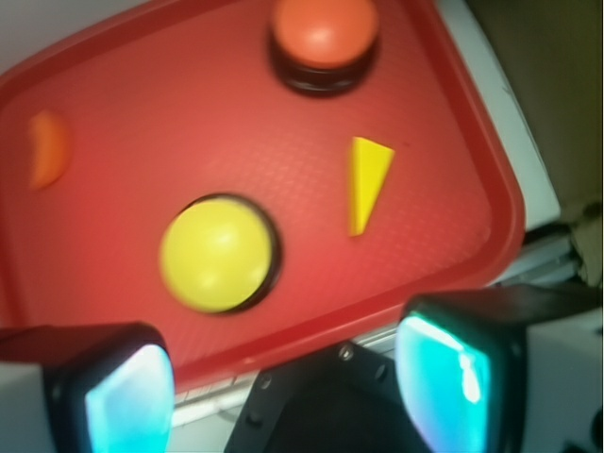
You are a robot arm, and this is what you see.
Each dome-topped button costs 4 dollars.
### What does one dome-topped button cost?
One dome-topped button costs 4 dollars.

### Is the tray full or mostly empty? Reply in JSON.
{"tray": "mostly empty"}

### distance camera the yellow button near (218, 254)
[centimetres]
~20.6 centimetres

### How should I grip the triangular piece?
Close the fingers gently on its two long sides, across its narrow width.

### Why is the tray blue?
The tray is actually red, not blue.

